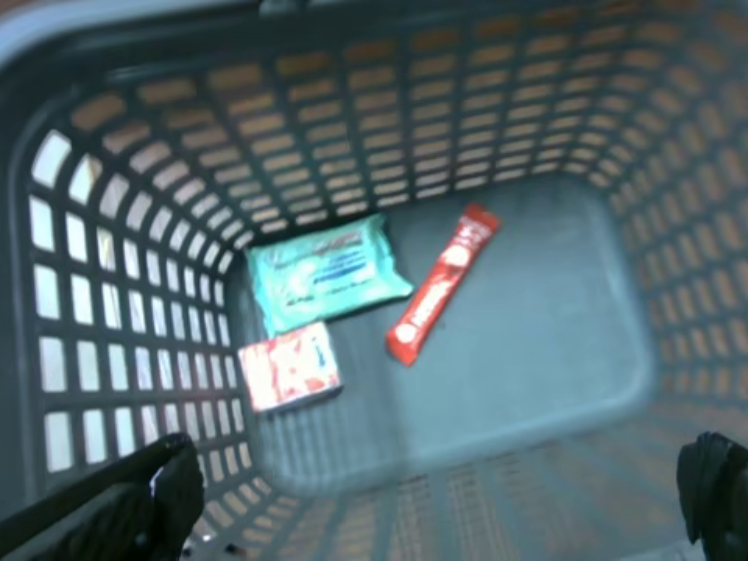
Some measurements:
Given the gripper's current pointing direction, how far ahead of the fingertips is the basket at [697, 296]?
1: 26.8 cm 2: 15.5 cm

1

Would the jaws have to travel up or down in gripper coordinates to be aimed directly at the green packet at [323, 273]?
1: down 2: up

1

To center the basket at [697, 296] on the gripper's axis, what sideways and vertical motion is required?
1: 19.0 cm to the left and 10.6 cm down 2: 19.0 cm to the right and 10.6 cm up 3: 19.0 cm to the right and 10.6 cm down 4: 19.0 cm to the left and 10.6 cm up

3

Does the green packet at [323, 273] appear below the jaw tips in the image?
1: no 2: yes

1

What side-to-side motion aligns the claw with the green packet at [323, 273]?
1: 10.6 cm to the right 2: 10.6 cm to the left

2

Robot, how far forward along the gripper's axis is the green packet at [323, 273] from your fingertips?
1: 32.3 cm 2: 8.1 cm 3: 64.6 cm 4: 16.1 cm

1

